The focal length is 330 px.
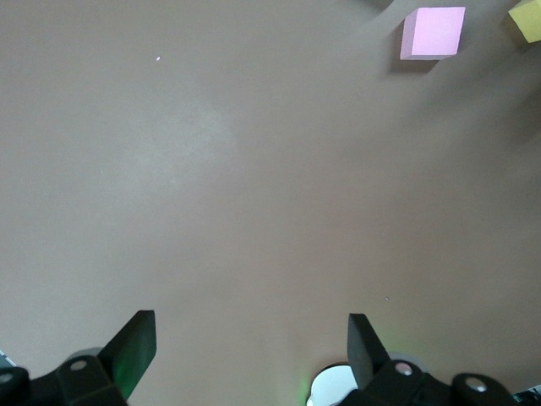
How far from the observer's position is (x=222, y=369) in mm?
745

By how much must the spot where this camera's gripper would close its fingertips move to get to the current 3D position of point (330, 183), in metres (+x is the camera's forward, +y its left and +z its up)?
(0.428, -0.113, 0.103)

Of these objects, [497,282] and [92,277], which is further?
[92,277]

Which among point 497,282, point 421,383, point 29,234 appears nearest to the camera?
point 421,383

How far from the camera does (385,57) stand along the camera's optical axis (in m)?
0.522

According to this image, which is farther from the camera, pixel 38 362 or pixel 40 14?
pixel 38 362

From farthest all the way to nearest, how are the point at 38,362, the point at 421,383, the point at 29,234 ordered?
the point at 38,362, the point at 29,234, the point at 421,383

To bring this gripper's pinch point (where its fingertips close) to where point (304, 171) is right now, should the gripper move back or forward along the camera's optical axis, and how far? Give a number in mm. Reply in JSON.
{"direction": "forward", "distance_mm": 425}

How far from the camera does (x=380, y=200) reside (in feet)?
1.950

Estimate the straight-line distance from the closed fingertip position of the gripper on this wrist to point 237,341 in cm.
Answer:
60.4

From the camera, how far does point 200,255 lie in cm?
65.8

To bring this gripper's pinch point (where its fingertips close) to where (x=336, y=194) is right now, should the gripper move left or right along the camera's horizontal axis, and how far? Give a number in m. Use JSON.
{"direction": "right", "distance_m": 0.126}

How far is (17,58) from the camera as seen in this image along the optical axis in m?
0.566

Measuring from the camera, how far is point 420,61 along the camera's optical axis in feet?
1.704

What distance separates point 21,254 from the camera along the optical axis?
689 millimetres

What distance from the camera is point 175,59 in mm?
547

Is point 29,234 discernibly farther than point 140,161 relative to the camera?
Yes

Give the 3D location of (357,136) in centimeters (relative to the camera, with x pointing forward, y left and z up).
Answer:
(56.3, -14.6, 12.0)

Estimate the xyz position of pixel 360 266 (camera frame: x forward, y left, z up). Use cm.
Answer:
(63.9, -17.0, -11.6)

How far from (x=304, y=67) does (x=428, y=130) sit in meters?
0.235

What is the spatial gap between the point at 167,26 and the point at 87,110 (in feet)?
0.685

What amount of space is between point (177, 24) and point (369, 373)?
578 mm

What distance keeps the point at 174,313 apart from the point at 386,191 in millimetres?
505

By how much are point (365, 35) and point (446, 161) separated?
0.830 feet

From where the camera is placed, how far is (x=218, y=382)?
75.9cm

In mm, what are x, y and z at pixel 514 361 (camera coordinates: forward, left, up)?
(680, -504, -324)

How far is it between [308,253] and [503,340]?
443 mm
